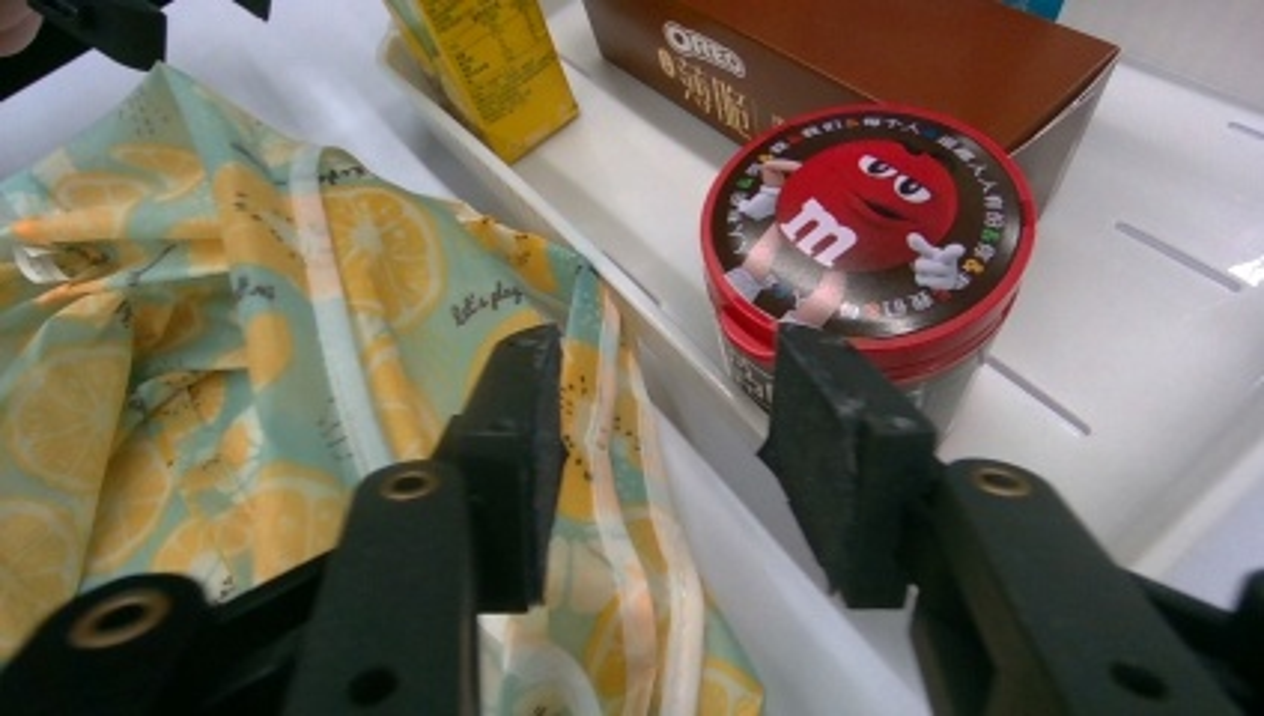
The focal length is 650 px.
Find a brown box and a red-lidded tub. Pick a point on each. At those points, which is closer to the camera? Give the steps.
Brown box: at (752, 61), depth ≈ 20.1 cm
Red-lidded tub: at (871, 213), depth ≈ 12.7 cm
Comparison: 12.7 < 20.1
Answer: red-lidded tub
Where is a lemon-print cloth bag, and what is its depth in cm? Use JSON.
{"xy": [260, 305], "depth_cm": 12.7}
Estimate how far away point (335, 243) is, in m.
0.166
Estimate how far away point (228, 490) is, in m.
0.224
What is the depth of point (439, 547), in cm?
6.1
